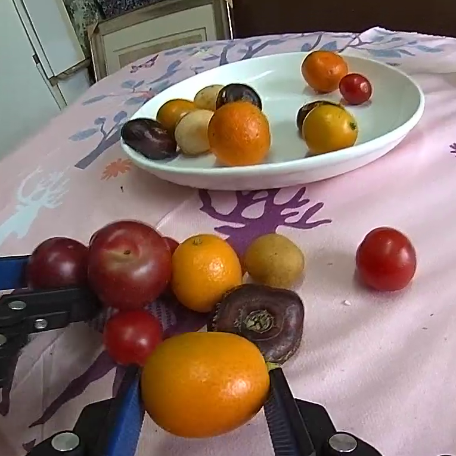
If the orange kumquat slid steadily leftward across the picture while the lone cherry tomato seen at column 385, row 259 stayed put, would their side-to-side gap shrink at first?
no
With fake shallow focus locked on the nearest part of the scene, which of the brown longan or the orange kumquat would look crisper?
the orange kumquat
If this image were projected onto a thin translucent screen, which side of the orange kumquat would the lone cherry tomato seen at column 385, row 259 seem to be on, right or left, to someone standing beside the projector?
right
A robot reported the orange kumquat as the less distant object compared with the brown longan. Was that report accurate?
yes
